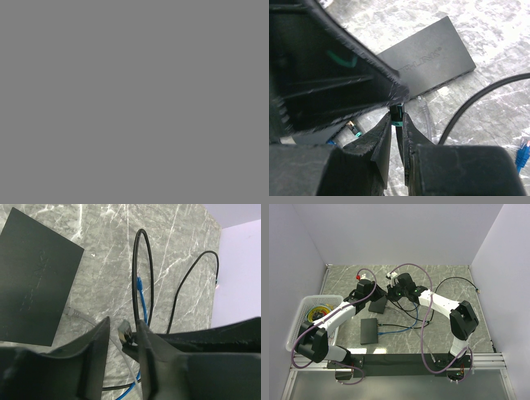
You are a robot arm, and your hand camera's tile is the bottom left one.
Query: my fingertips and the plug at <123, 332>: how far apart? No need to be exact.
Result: 1 cm
